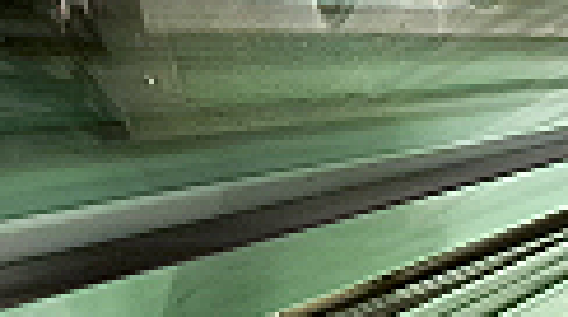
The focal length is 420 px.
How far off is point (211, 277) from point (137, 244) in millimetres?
29

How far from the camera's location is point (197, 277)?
0.492 ft

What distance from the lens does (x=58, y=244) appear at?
5.56 inches

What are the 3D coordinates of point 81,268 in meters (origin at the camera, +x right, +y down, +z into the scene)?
(-0.067, 0.036, 0.137)

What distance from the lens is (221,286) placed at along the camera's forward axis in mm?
155

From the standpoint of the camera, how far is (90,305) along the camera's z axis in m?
0.134

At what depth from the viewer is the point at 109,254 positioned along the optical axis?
0.143m

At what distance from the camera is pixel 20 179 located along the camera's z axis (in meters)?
0.146

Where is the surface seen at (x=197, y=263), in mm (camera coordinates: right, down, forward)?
(-31, 37, 149)

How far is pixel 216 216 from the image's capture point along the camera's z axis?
162 mm

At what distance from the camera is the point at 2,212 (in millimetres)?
138

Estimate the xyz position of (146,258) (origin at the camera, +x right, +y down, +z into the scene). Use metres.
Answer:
(-0.048, 0.035, 0.145)

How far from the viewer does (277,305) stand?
0.550 ft

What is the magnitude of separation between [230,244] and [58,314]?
60mm
